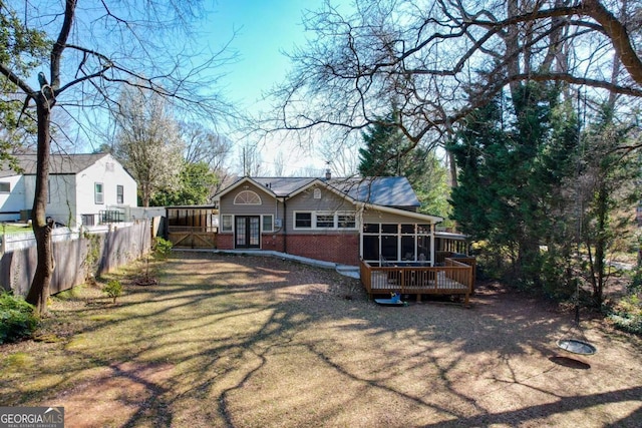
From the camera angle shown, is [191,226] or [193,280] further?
[191,226]

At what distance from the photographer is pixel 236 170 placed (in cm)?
4378

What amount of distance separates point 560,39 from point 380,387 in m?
6.47

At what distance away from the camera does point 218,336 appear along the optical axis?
723 centimetres

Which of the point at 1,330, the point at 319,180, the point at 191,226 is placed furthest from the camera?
the point at 191,226

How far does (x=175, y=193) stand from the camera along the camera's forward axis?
91.6 ft

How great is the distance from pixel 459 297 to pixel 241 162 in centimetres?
3194

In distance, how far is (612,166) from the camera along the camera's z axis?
30.6 feet

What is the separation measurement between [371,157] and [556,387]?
19.3 metres

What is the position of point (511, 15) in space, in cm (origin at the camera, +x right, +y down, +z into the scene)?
(306, -320, 555)

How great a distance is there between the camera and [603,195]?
10141mm

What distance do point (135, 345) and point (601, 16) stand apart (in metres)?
8.83

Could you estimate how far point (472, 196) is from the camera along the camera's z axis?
54.1ft

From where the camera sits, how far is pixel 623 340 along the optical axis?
8.70m

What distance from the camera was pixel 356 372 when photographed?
5.89 meters

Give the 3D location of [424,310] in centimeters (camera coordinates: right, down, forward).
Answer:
(327, 303, 1086)

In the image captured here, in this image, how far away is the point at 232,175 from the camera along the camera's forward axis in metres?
45.2

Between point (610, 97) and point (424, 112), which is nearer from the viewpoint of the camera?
point (424, 112)

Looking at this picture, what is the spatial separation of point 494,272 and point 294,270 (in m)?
8.39

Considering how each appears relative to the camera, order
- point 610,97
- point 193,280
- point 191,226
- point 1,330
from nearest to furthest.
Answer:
point 1,330 → point 610,97 → point 193,280 → point 191,226

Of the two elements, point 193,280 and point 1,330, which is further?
point 193,280

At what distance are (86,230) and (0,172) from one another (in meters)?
16.2

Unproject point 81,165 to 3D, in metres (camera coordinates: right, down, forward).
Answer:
(-14.75, -2.97, 21.25)
